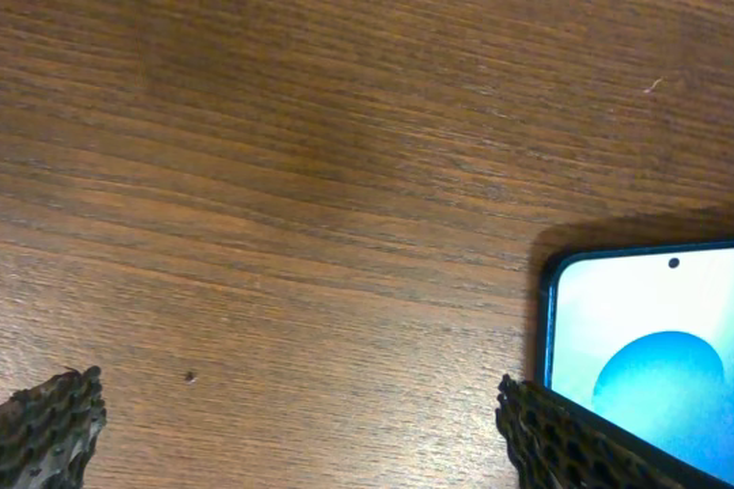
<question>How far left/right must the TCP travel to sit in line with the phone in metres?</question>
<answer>0.108 to the right</answer>
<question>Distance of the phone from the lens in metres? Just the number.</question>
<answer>0.142</answer>
